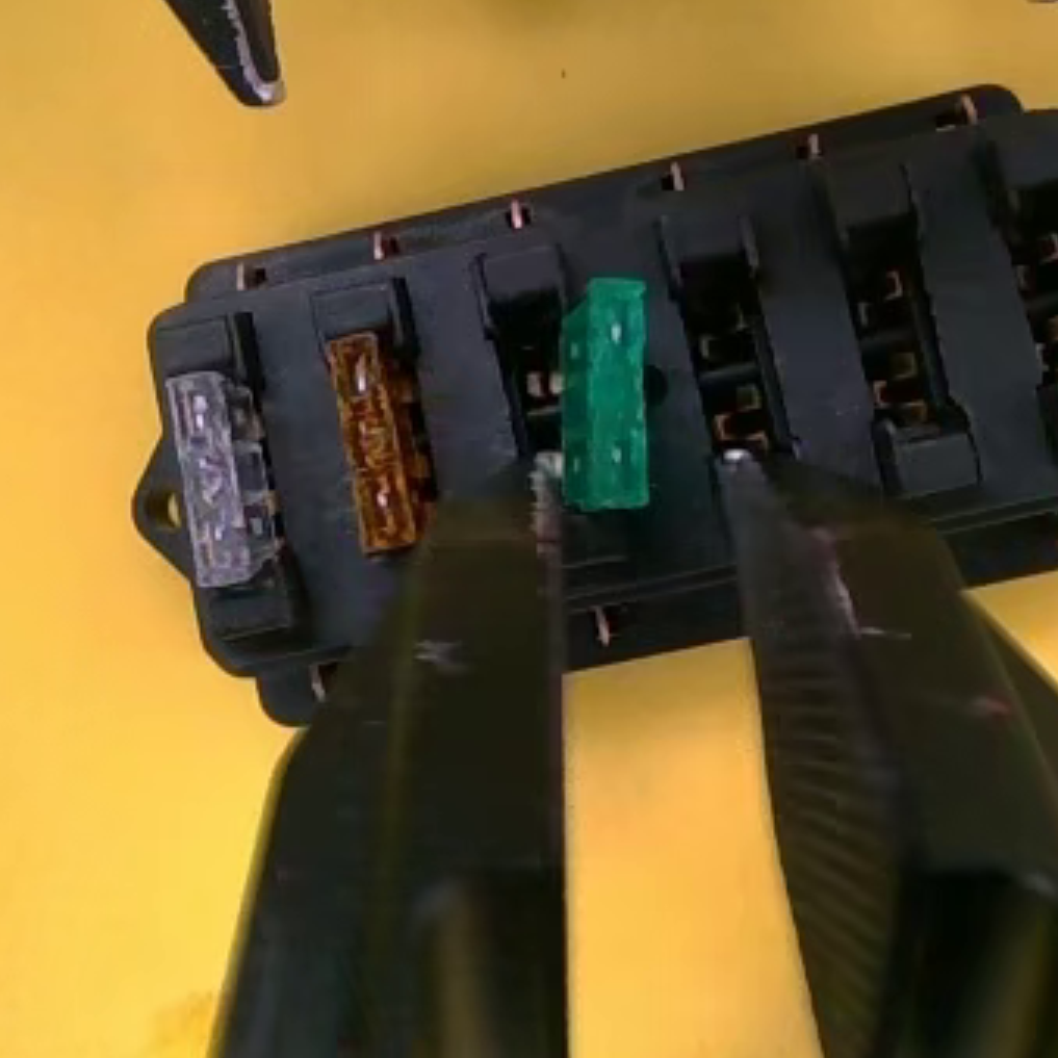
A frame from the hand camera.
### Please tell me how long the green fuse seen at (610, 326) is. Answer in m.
about 0.021 metres

